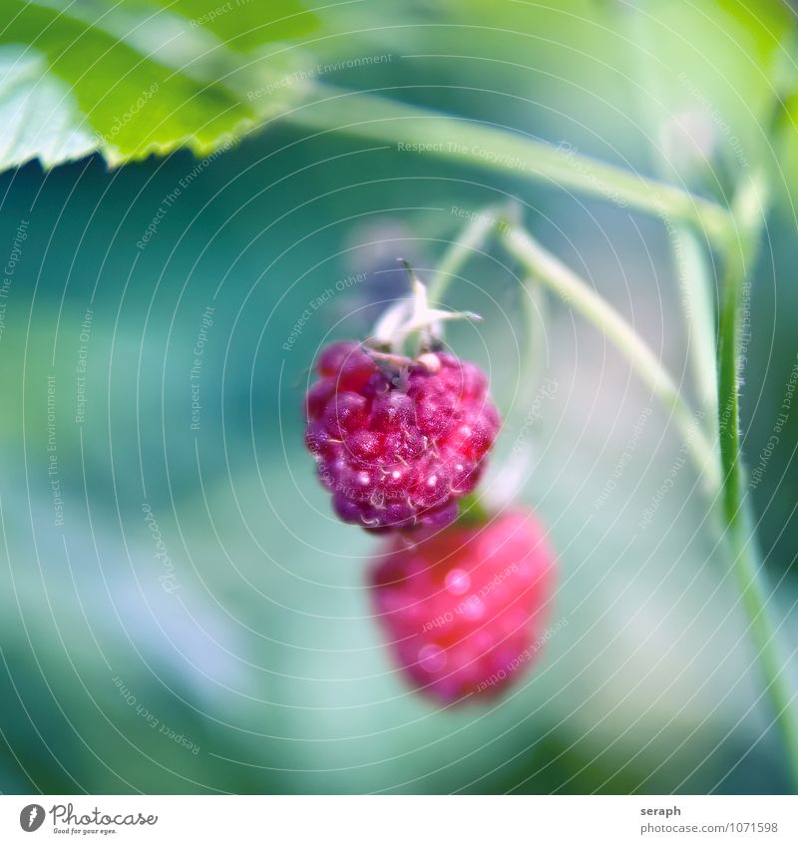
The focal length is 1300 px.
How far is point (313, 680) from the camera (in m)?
0.127
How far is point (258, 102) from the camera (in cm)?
11.7
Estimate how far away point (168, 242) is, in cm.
12.6
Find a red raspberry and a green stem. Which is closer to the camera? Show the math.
Red raspberry: pixel (399, 434), depth ≈ 10.0 cm
Green stem: pixel (501, 152), depth ≈ 12.2 cm
Compare the depths: 10.0 < 12.2
Answer: red raspberry
